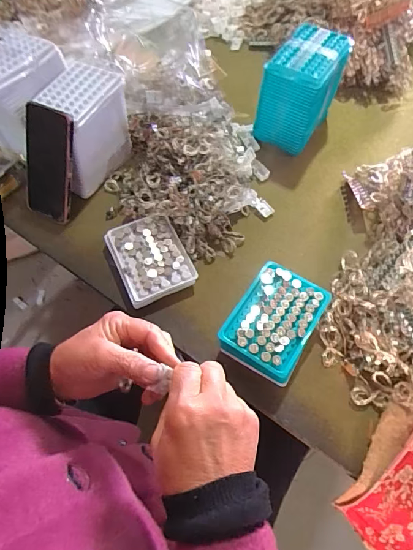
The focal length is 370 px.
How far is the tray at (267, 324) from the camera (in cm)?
49.0
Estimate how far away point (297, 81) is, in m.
0.588
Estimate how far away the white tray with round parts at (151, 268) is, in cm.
55.0
